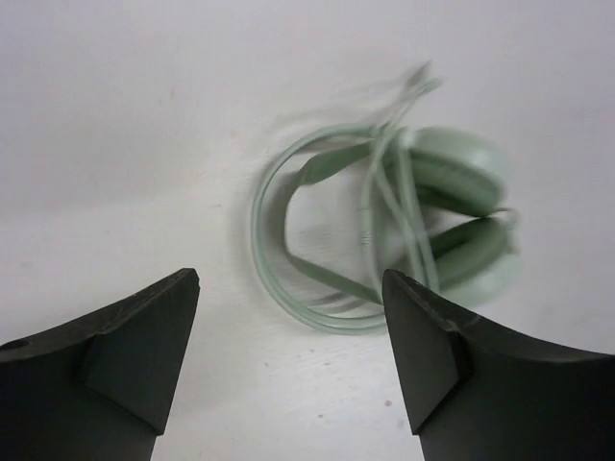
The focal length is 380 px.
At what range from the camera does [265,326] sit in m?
0.348

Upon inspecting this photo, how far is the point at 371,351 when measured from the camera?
37.7 centimetres

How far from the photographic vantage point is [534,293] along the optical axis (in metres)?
0.441

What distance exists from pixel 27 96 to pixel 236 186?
0.588ft

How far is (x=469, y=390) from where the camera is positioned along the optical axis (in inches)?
3.01

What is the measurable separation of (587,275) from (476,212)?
0.834ft

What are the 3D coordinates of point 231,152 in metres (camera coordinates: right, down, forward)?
(-0.072, -0.077, 0.344)

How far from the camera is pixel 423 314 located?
4.05 inches

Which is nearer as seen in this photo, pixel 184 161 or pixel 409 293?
pixel 409 293

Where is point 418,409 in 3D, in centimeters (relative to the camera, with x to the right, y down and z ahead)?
(3.2, 5.1, 10.9)

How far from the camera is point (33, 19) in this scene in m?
0.301

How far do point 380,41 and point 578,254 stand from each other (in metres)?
0.353

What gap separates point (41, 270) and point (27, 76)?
15.6cm

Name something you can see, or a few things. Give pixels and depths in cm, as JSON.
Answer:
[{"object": "headphones", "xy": [413, 206], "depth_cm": 31.4}]

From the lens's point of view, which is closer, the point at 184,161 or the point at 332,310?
the point at 184,161

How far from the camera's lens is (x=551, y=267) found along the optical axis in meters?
0.450

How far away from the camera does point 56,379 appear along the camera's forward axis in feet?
0.217

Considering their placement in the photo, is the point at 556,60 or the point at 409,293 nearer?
the point at 409,293
